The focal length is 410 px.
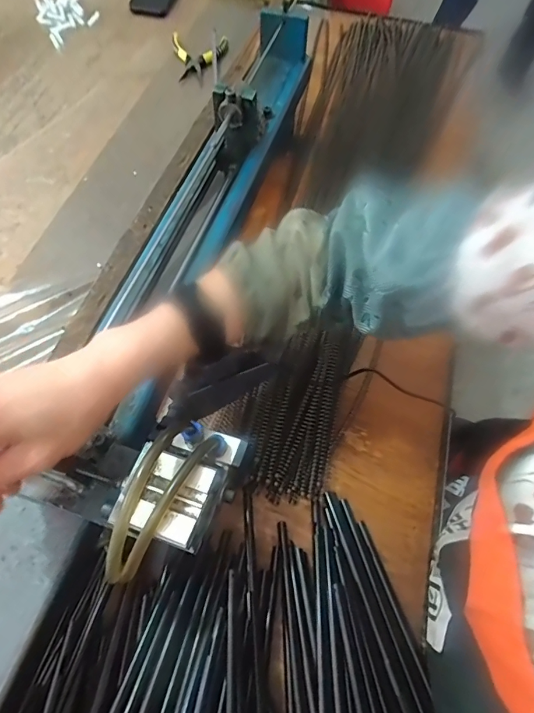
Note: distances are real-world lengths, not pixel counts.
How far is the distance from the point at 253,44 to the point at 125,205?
452 millimetres

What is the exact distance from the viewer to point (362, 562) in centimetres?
39.8

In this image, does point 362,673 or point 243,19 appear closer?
point 362,673

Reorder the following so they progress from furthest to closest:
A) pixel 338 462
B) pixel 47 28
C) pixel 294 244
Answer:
pixel 47 28 → pixel 338 462 → pixel 294 244

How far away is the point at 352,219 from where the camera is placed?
11.52 inches

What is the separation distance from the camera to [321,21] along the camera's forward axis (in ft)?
2.916

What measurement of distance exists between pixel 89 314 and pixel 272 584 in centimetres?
36.2

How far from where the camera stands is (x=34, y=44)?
80.8 centimetres

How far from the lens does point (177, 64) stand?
78.6cm

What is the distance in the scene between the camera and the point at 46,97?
70.2 cm

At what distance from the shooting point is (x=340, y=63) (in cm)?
81.5

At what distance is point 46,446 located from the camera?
24.3cm

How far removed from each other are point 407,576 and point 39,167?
0.742m

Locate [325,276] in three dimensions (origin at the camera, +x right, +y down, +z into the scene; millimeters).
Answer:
(43, -59, 303)

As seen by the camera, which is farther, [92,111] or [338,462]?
[92,111]

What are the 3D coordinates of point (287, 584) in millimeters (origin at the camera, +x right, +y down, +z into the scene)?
(19, 212, 385)

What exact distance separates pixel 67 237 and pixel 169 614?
49.1 centimetres

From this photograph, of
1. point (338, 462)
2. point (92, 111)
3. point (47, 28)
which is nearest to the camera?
point (338, 462)

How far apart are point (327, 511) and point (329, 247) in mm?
258

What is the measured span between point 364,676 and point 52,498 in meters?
0.305

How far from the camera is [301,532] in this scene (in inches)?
16.18

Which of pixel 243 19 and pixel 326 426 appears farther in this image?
pixel 243 19

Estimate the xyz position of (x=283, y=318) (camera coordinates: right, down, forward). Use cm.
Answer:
(1.2, -2.9, 31.7)
